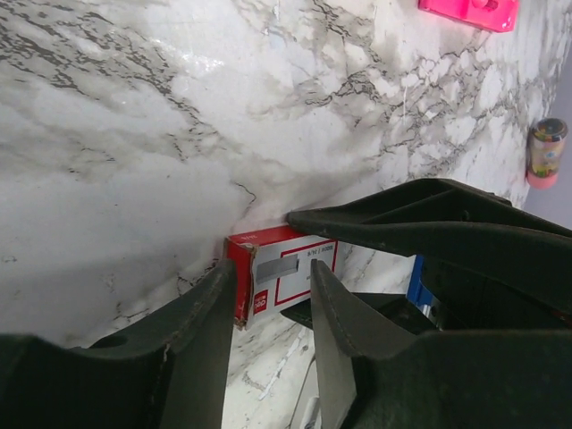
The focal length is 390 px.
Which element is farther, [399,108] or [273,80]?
[399,108]

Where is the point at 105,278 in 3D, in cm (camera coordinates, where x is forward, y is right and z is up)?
(13.0, -6.0, -2.1)

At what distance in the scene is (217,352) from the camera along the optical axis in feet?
0.322

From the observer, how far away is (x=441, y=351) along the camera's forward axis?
33 millimetres

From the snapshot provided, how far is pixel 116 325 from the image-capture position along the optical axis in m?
0.137

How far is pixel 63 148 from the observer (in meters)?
0.110

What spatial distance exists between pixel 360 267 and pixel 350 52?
141 millimetres

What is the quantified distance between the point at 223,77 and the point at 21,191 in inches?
3.02

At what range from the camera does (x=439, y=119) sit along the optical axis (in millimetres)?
305

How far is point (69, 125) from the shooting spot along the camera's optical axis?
0.109 m

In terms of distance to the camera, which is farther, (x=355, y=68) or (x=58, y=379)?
(x=355, y=68)

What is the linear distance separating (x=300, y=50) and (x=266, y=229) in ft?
0.267

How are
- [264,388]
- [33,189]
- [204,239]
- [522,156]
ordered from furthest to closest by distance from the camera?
[522,156] → [264,388] → [204,239] → [33,189]

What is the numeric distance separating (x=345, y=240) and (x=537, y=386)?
0.140 m

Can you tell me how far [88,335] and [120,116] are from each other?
7.3 centimetres

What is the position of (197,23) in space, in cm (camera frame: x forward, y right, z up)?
(13.1, -3.0, 6.4)

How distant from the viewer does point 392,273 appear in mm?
315

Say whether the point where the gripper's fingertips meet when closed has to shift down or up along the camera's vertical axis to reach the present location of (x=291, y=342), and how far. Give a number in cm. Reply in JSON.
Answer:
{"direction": "down", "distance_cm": 5.5}

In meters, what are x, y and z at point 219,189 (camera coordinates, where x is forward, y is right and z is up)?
(0.156, -0.027, 0.010)

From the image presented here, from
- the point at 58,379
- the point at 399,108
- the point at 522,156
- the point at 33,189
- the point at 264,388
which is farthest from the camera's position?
the point at 522,156

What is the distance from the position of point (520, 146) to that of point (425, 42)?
383mm

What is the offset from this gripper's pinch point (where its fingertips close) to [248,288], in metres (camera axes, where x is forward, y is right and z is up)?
(0.014, -0.011, -0.011)

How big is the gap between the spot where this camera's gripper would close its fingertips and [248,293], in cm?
2.3

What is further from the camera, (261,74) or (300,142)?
(300,142)

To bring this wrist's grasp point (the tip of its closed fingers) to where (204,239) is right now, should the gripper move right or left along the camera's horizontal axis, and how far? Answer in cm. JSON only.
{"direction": "left", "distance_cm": 2.8}

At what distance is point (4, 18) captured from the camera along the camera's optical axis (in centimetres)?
9.3

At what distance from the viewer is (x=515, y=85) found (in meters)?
0.448
